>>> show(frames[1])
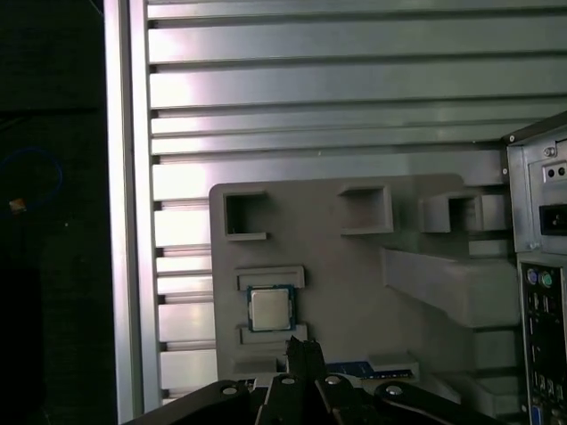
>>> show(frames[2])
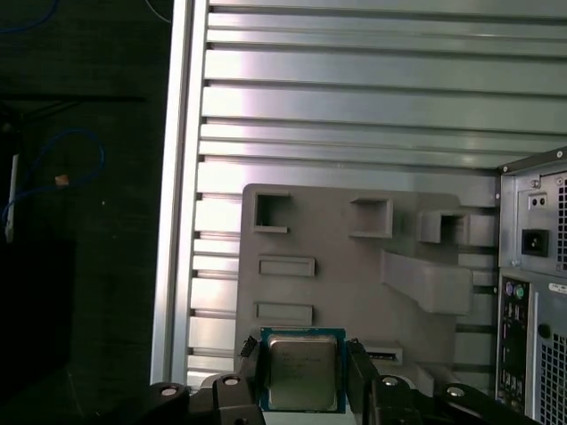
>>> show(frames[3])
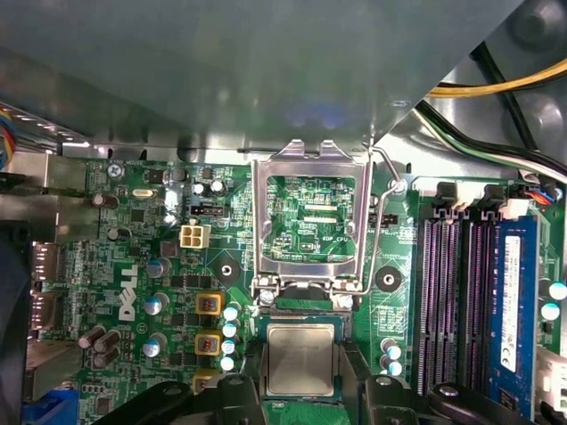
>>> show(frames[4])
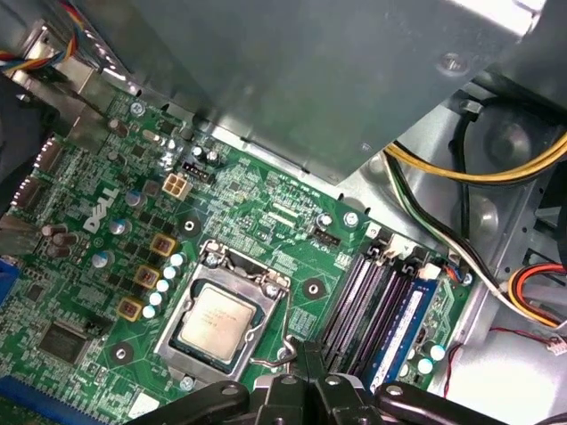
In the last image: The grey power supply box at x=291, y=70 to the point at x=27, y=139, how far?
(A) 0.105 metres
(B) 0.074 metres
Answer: A
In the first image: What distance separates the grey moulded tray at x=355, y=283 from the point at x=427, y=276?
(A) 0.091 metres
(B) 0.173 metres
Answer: A
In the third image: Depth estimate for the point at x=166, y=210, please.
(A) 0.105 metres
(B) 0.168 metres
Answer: B
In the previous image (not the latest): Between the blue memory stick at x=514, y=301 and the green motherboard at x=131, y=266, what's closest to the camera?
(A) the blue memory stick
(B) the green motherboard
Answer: A
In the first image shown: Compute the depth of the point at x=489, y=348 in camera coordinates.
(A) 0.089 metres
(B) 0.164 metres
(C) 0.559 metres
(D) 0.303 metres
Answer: D
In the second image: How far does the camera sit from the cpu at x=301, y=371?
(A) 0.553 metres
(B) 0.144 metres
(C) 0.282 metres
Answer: B
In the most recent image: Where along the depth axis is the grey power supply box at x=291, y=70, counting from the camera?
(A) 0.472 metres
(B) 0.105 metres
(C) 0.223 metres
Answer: B
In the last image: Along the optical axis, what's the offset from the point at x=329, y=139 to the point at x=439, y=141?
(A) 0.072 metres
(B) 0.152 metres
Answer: A
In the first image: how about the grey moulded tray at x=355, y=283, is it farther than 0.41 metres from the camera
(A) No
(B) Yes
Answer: A
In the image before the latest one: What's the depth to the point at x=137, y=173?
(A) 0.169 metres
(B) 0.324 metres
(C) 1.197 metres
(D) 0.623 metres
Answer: A
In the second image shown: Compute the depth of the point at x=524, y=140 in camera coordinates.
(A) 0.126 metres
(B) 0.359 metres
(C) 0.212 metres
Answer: B
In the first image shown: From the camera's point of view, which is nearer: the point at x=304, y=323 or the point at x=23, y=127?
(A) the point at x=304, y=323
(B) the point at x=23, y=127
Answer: A
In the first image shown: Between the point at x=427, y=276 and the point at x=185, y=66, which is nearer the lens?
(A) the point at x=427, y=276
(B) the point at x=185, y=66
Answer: A
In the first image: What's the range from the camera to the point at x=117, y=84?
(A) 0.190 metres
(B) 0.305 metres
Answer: B
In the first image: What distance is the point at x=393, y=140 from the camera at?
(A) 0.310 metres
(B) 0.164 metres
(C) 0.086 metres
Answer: A
